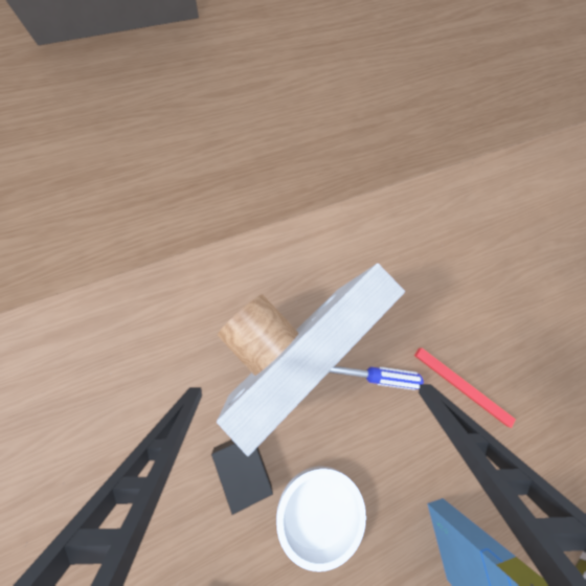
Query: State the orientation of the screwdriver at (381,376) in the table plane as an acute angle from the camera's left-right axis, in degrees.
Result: 8
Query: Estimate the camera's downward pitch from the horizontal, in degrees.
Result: 77
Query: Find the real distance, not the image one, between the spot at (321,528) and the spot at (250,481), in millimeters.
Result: 67
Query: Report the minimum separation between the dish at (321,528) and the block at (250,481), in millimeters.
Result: 7
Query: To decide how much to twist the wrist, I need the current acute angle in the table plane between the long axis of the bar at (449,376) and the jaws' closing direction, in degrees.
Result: 37
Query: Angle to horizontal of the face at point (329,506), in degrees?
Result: 0
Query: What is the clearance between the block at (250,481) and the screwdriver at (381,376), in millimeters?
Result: 65
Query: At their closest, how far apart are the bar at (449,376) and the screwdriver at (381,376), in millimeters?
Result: 12
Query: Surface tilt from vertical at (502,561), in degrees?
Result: 0
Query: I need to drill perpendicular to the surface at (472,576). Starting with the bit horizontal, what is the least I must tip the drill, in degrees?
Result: 0
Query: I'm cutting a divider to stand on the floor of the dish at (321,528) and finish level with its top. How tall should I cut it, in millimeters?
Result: 11
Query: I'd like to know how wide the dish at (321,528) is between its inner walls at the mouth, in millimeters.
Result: 56
